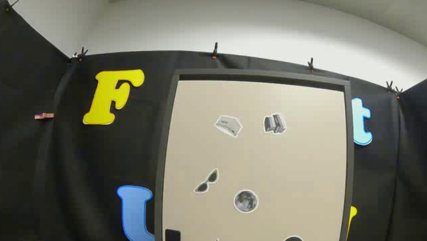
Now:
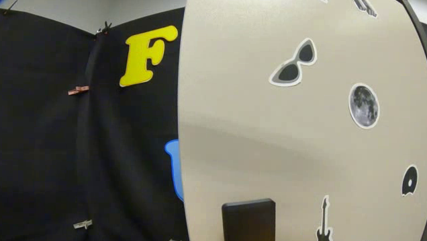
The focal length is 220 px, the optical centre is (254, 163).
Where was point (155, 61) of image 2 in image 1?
[118, 105]
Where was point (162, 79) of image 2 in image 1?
[117, 128]
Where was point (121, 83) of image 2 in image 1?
[85, 120]
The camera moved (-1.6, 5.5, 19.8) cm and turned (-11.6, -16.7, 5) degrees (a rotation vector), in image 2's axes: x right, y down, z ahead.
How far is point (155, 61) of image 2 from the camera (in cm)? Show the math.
In image 1: (118, 105)
Lens distortion: too large to triangulate
Depth ≈ 75.5 cm
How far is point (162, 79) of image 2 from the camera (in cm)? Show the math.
In image 1: (117, 128)
Lens distortion: too large to triangulate
Depth ≈ 76.5 cm
